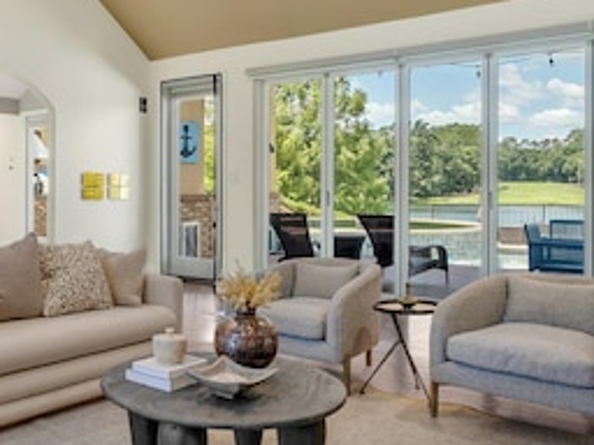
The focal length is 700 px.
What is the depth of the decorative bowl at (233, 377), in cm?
272.9
